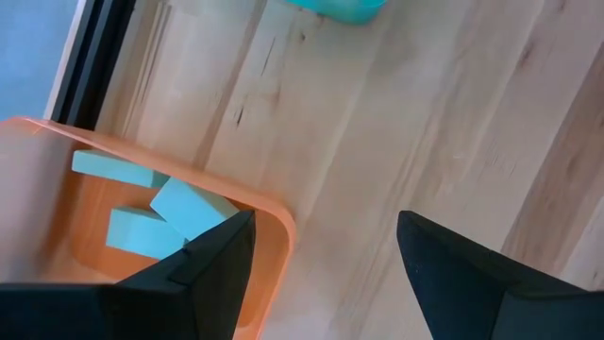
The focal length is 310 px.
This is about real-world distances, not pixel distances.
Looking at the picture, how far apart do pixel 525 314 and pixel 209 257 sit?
0.064 metres

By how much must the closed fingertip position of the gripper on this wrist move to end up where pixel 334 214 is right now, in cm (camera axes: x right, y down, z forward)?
(1.2, 1.2, 11.7)

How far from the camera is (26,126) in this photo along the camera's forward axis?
0.600 ft

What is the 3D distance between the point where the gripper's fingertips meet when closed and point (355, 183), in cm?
11.7

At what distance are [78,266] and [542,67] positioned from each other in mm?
378

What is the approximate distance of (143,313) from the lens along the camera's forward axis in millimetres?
41

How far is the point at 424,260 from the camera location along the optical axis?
89 mm

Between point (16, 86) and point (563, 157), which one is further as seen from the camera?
point (16, 86)

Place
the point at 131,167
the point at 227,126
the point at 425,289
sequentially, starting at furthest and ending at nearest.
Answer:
the point at 227,126, the point at 131,167, the point at 425,289

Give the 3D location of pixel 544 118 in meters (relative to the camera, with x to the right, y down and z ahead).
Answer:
(0.164, -0.037, 0.207)

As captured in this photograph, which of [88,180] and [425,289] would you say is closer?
[425,289]

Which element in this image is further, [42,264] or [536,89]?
[42,264]

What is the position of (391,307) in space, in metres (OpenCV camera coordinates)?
(0.065, 0.100, 0.227)

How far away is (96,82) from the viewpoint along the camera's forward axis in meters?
0.229

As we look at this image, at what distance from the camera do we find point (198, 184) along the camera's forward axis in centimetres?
18.1

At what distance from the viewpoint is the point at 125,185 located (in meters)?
0.239

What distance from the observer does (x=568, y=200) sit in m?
0.209

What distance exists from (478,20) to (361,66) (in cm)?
8.4

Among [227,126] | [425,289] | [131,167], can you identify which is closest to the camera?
[425,289]

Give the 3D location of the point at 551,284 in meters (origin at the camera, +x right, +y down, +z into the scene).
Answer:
(0.050, 0.022, 0.060)

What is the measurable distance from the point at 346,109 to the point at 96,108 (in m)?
0.192

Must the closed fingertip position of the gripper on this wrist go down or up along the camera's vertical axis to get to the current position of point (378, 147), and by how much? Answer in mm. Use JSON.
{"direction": "up", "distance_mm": 37}

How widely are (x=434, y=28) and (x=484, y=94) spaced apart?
57 mm

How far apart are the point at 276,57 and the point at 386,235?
0.502ft

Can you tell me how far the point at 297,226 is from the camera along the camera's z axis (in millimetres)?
230

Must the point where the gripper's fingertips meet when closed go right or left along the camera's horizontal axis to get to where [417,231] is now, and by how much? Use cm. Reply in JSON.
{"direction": "right", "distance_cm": 2.4}

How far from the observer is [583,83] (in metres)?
0.203
